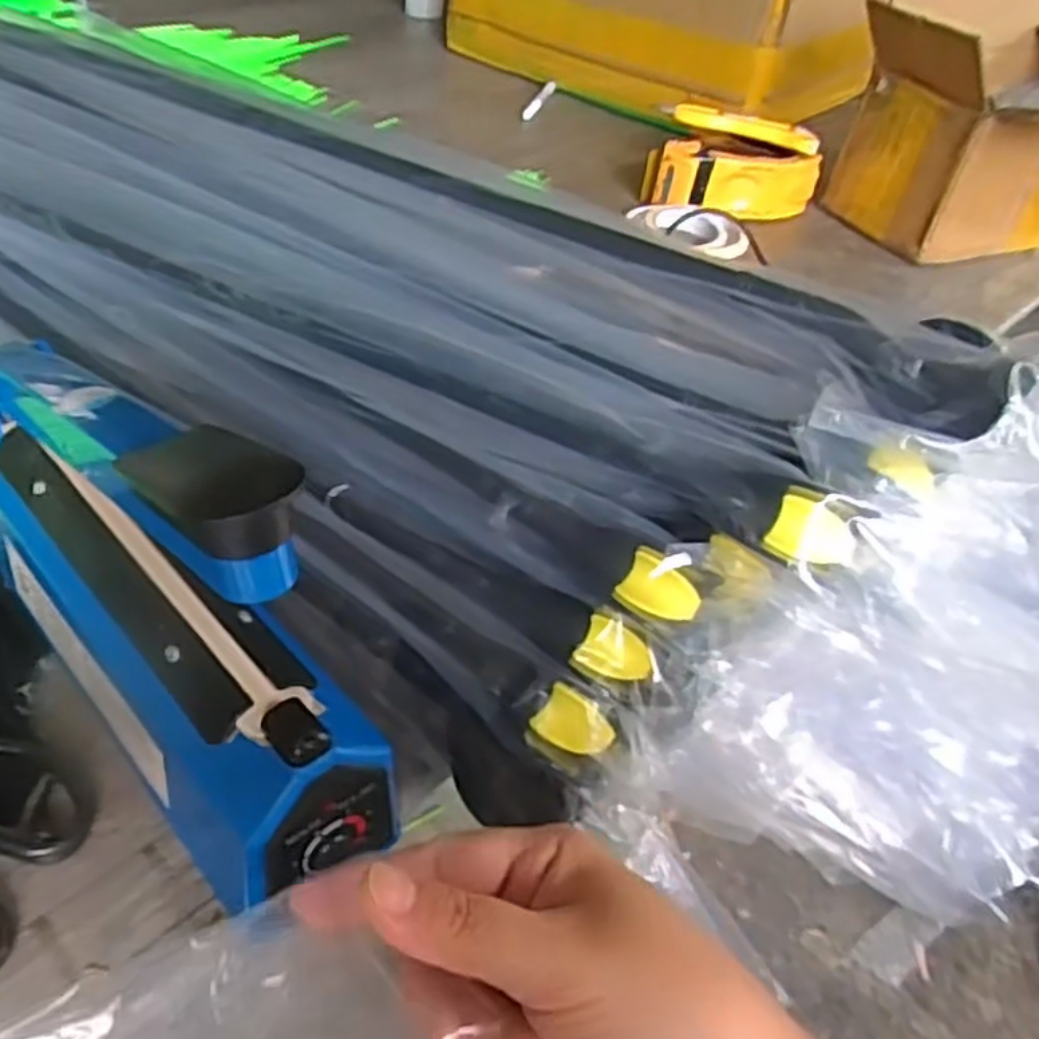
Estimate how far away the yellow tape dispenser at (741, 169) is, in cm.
85.7
